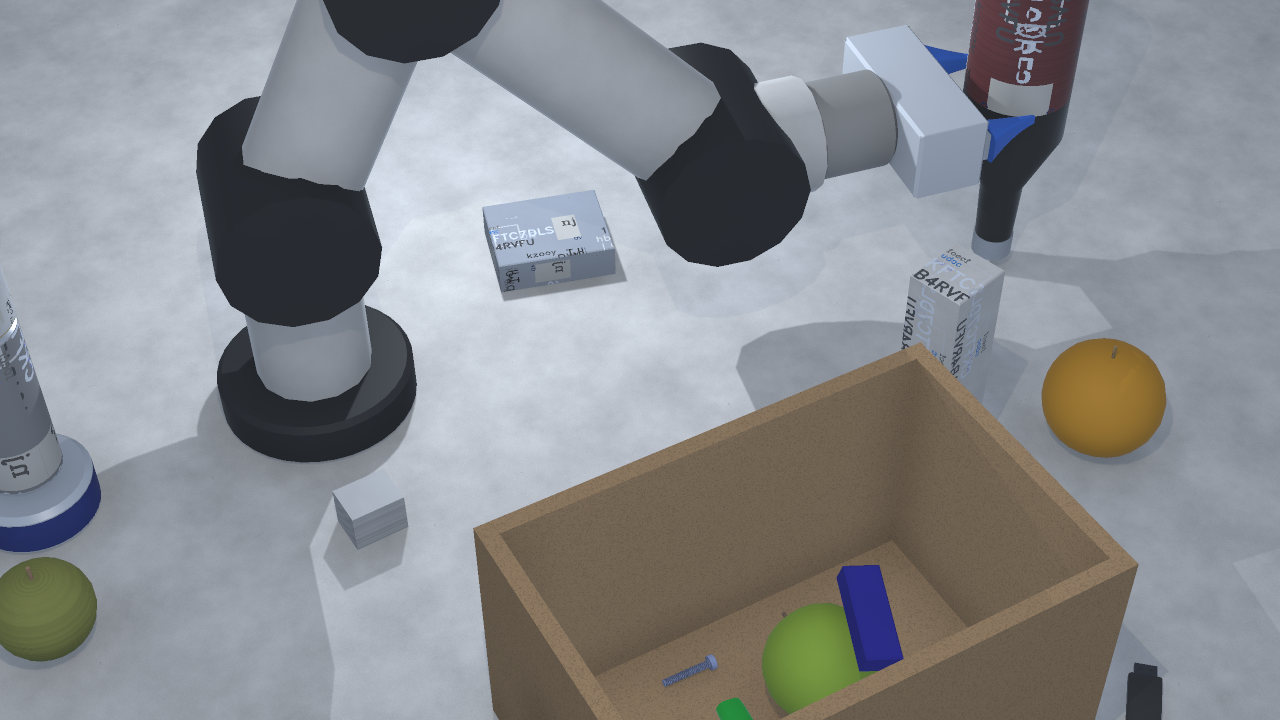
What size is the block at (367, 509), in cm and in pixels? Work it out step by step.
Real span ≈ 4.5 cm
Edge pixels: (340, 522), (402, 495)
Apparent span = √((402 - 340)² + (522 - 495)²) = 68 px
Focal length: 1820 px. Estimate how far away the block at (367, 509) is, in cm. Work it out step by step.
Distance from the camera = focal length · real span / apparent span = 1820 · 4.5 / 68 = 120.4 cm
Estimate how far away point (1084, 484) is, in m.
1.25
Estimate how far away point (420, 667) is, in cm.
114.3
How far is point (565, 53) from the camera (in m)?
1.12
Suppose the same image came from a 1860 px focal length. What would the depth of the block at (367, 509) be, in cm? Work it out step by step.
Distance from the camera = focal length · real span / apparent span = 1860 · 4.5 / 68 = 123.1 cm
